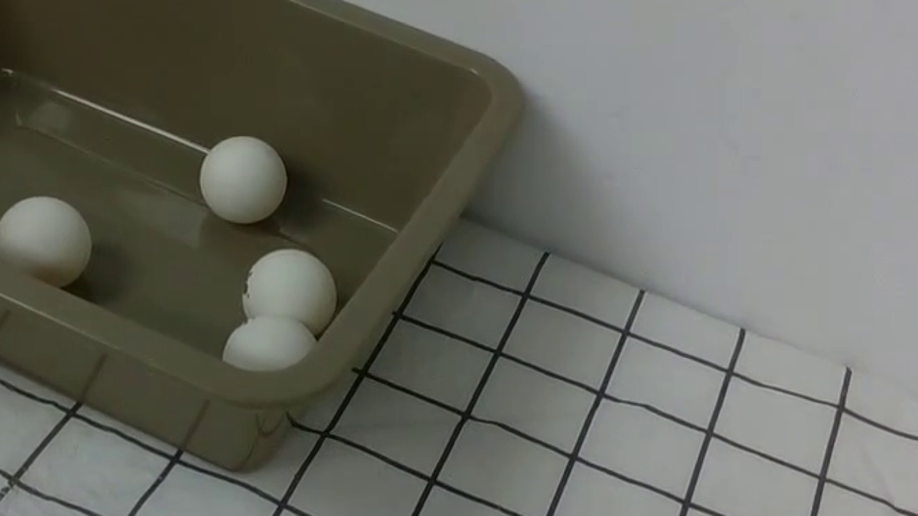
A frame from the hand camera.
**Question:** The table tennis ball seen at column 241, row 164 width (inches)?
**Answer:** 1.6 inches.

